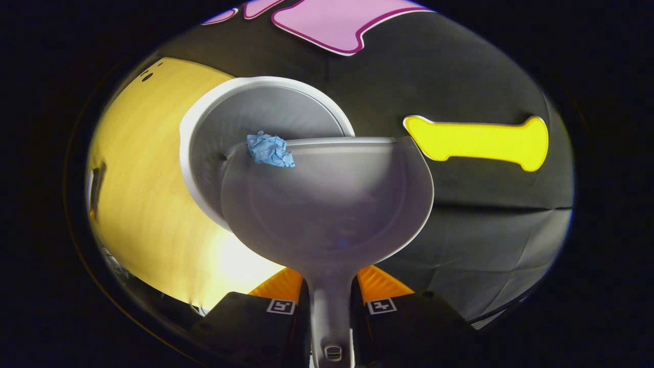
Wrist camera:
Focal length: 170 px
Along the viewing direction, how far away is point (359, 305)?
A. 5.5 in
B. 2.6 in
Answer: B. 2.6 in
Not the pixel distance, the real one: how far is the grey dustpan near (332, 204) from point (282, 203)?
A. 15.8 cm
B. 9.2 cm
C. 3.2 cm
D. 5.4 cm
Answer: D. 5.4 cm
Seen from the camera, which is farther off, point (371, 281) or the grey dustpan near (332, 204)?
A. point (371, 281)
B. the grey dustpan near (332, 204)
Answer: B. the grey dustpan near (332, 204)
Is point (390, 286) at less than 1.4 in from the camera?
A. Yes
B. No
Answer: B. No
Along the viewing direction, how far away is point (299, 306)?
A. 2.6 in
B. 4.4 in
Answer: A. 2.6 in
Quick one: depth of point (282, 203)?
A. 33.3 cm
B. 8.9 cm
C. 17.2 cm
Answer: C. 17.2 cm
